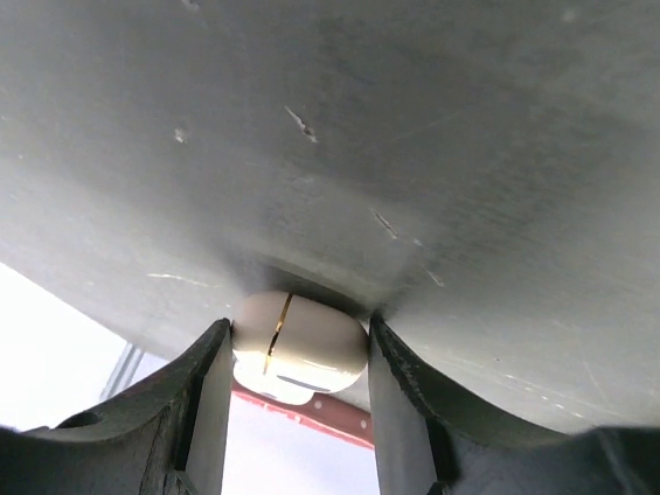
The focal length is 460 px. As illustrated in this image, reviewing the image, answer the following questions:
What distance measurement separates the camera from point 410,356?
0.11 metres

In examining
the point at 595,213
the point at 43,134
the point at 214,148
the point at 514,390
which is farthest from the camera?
the point at 514,390

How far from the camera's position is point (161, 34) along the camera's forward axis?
2.46 inches

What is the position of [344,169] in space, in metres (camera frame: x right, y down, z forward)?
(0.002, -0.013, 0.077)

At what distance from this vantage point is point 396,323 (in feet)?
0.47

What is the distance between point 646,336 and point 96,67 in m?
0.11

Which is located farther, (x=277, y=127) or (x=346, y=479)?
(x=346, y=479)

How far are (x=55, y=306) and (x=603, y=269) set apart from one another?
24.05 inches

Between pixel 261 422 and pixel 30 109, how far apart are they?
812mm

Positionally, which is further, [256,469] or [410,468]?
[256,469]

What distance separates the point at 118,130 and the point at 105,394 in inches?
33.20

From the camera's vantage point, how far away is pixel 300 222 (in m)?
0.10

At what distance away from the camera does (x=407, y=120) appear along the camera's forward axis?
6.1 cm

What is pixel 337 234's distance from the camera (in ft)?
0.33

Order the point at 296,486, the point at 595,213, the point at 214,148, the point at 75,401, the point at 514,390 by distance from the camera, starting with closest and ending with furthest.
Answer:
the point at 595,213, the point at 214,148, the point at 514,390, the point at 75,401, the point at 296,486

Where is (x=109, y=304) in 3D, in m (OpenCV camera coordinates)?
(-0.179, 0.046, 0.362)

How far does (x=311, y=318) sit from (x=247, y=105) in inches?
3.15

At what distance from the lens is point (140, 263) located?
19.1 centimetres

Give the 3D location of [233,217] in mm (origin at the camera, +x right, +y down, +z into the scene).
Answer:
(-24, -7, 111)

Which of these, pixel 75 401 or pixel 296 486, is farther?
pixel 296 486

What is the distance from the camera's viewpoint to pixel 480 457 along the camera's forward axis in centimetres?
4.8

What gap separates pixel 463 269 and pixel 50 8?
0.271 feet

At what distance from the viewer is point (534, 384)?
5.84 inches
